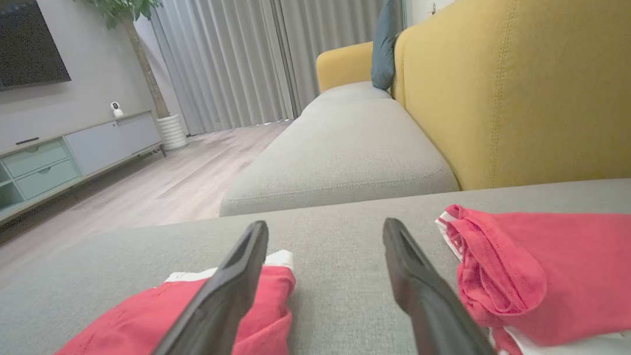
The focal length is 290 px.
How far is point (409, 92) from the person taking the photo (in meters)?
1.290

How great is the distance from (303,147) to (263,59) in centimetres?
325.6

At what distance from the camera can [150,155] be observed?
333.6cm

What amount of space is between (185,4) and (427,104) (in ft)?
12.446

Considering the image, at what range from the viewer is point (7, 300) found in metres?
0.377

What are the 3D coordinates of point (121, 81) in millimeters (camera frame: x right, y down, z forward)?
(-2046, -1014, 3140)

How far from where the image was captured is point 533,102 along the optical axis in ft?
1.482

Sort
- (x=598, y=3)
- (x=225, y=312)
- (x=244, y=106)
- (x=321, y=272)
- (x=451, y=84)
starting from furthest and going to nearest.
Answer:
(x=244, y=106) > (x=451, y=84) > (x=598, y=3) > (x=321, y=272) > (x=225, y=312)

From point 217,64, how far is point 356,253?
4.047m

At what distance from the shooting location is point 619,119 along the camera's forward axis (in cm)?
43.6

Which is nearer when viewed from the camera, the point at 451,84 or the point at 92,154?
the point at 451,84

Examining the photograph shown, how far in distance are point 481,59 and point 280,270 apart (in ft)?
1.603

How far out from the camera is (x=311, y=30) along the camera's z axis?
3.553m

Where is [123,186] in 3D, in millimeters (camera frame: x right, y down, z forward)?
(-1559, 75, 2347)

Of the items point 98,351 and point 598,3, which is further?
point 598,3

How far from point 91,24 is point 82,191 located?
1655mm

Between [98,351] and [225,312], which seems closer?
[225,312]

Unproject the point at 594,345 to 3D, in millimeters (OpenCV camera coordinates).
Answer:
(167, 100, 151)

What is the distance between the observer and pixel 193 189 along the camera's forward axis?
1.907m

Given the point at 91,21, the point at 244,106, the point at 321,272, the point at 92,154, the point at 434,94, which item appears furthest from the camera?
the point at 244,106

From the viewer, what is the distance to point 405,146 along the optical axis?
73.3 centimetres

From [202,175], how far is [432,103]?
1.817 meters

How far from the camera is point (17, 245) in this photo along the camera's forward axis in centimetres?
160.2
